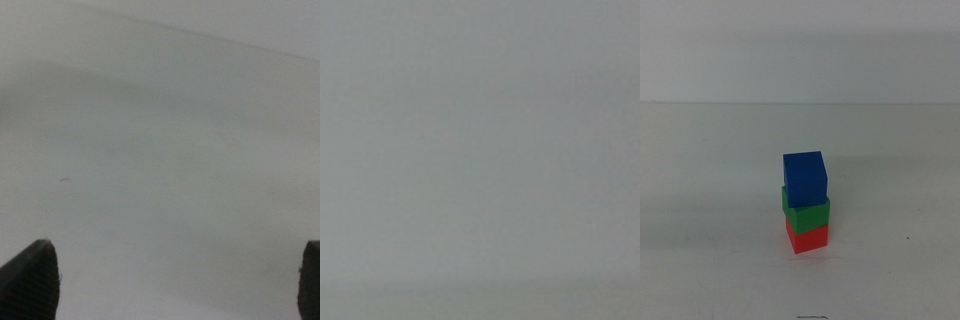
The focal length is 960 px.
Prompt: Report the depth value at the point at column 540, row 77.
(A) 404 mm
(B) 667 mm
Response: B

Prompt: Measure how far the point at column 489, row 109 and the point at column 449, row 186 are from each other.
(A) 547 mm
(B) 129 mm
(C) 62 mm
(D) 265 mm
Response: C

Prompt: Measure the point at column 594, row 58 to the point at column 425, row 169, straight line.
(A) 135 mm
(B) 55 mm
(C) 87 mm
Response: A

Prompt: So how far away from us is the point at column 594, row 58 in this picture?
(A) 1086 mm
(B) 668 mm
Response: B

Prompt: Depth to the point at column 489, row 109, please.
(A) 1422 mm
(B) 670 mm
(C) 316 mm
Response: B

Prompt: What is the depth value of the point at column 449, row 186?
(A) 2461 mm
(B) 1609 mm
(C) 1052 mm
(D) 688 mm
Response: D

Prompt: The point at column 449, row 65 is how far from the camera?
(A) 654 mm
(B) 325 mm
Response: A

